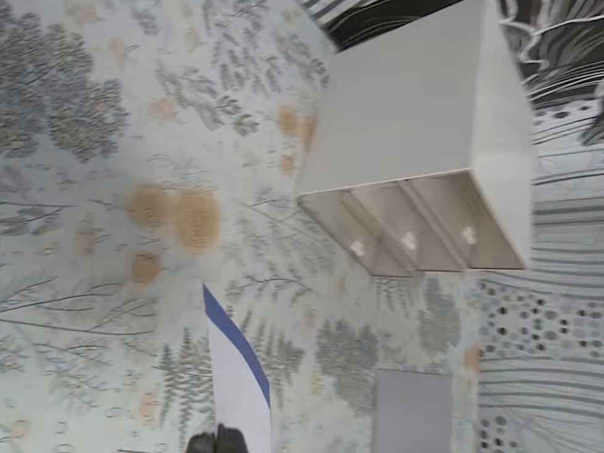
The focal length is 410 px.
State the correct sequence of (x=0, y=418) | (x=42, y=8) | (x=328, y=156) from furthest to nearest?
(x=328, y=156) → (x=42, y=8) → (x=0, y=418)

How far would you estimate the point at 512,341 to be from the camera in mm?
823

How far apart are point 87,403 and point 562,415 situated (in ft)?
2.484

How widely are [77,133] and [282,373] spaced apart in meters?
0.249

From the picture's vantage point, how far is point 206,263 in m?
0.304

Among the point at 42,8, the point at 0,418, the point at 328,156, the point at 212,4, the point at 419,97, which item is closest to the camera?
the point at 0,418

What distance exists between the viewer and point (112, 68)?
247 millimetres

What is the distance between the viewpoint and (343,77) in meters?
0.428

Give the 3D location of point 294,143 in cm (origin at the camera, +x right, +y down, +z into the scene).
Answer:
(-1.0, -7.3, 39.8)

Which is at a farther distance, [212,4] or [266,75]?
[266,75]

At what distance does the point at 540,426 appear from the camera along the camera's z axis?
0.767 meters

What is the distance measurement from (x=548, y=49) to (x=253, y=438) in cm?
54.8

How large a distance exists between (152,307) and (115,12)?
0.185m

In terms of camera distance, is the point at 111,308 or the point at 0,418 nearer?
the point at 0,418

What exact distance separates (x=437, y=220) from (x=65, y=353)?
30.2 centimetres

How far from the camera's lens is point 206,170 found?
309 mm

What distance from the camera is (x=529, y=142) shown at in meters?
0.454

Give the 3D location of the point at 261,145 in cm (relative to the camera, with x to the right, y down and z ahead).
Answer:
(-3.7, -6.6, 36.2)

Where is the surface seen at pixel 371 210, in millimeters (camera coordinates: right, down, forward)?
(56, -14, 386)

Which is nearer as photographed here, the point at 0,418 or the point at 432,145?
the point at 0,418

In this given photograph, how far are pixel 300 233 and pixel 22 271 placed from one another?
250 millimetres

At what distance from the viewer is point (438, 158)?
31.8cm

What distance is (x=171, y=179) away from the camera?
28.1cm
